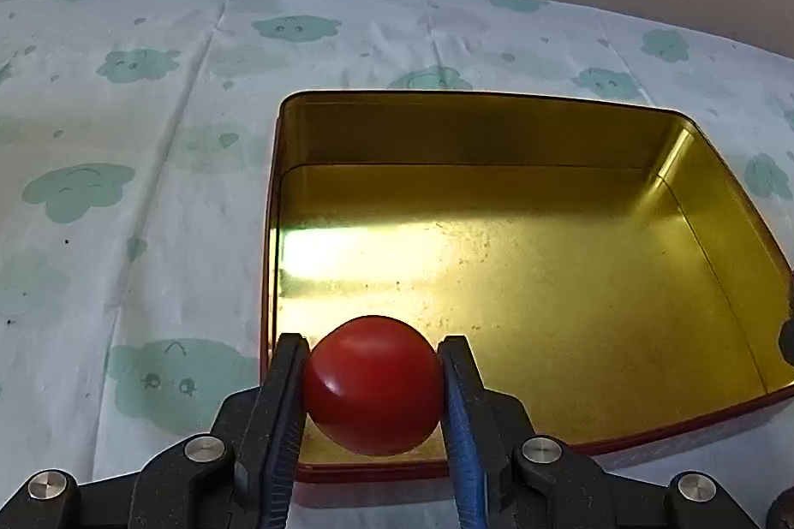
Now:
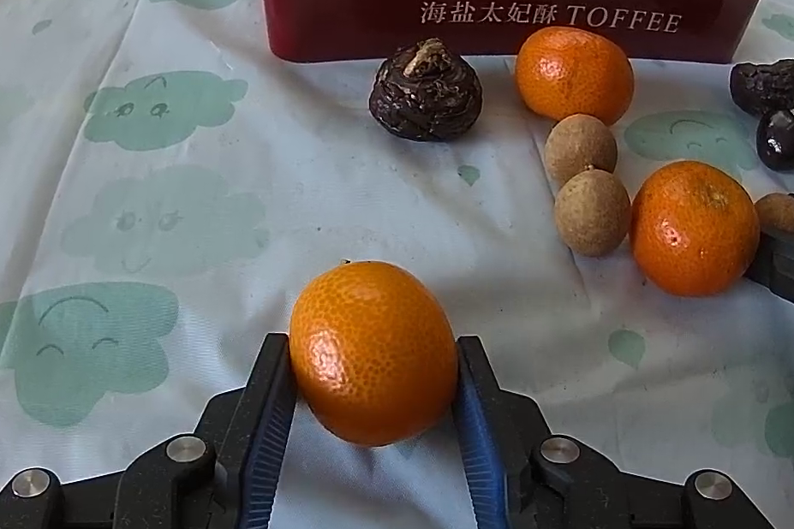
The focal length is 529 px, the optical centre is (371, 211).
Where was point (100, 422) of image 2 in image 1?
out of view
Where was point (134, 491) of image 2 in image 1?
on the gripper
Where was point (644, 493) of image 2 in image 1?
on the gripper
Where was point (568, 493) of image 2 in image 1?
on the gripper
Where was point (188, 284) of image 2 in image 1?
out of view
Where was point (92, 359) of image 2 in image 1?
out of view
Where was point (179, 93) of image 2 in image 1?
out of view
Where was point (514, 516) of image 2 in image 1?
on the gripper
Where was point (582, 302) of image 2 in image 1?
out of view
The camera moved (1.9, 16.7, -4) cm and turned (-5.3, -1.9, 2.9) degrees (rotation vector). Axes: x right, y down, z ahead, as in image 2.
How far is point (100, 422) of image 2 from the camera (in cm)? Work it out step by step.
Same point in image 1: out of view, so can't triangulate
Depth by eye ≈ 11.4 cm
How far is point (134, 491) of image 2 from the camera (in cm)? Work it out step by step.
Same point in image 1: it moves with the camera, so can't triangulate
Depth by eye ≈ 6.3 cm
